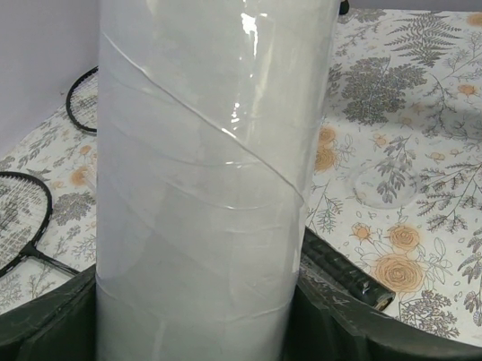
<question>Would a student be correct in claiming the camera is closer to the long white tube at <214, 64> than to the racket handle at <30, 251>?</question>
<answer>yes</answer>
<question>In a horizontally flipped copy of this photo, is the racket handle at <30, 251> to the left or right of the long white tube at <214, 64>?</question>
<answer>right</answer>
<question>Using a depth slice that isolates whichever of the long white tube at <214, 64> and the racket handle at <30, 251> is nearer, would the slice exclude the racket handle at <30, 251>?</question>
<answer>yes</answer>
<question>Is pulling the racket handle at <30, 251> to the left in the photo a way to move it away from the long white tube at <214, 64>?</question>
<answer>yes</answer>
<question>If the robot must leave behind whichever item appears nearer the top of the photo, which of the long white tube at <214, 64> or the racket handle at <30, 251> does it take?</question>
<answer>the racket handle</answer>
